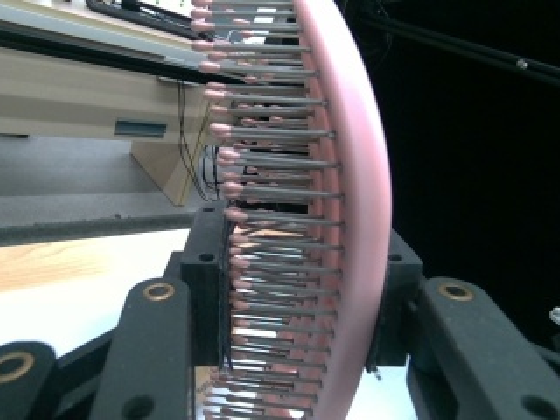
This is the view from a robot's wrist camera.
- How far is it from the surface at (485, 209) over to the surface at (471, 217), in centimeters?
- About 4.9 centimeters, straight-line.
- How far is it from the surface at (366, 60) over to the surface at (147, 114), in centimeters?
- About 86.4 centimeters, straight-line.
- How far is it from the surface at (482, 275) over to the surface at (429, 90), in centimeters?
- About 60.5 centimeters, straight-line.
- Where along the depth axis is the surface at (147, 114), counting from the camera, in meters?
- The camera is 1.471 meters from the surface at (147, 114).
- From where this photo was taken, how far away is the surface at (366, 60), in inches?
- Around 56.9 inches.
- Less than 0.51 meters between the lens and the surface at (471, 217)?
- no
